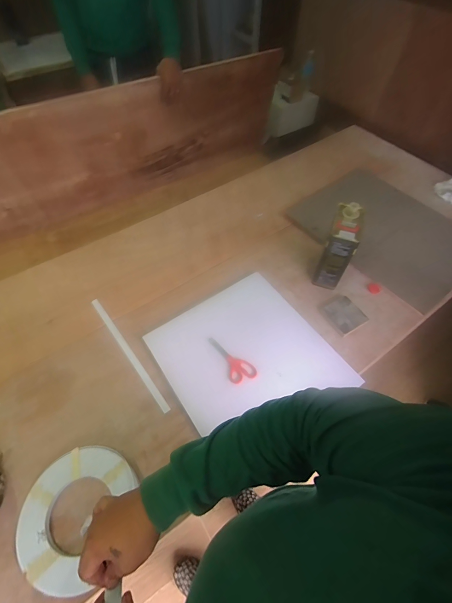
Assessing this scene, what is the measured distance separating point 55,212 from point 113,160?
43.0 cm

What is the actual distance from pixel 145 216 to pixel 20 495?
1.630 m

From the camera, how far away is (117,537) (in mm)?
343

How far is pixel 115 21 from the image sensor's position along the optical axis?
1368 millimetres

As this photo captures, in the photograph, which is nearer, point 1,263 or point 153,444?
point 153,444

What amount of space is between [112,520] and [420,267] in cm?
103.9

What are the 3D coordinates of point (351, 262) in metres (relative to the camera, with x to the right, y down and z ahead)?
(0.485, -0.150, 1.118)

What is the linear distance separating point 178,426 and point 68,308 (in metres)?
0.563

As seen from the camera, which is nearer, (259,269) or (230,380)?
(230,380)

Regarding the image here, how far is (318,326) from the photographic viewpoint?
956 mm

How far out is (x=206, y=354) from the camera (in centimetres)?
87.7

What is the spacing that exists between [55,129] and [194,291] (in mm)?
1089

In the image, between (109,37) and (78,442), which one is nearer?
(78,442)

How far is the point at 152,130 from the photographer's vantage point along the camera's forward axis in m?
1.545

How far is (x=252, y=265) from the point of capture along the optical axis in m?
1.120

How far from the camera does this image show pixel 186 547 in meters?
1.103

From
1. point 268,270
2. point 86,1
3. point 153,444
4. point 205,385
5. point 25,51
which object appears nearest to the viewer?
point 153,444

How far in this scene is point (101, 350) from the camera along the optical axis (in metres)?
0.924

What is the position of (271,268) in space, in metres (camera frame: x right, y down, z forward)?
(0.172, -0.126, 1.091)

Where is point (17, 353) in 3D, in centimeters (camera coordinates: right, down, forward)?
(-66.8, 16.7, 92.9)

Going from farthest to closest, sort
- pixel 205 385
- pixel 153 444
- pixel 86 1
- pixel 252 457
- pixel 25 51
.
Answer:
pixel 25 51 → pixel 86 1 → pixel 205 385 → pixel 153 444 → pixel 252 457

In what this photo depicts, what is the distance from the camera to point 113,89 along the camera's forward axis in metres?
1.353

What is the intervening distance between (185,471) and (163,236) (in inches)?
38.28
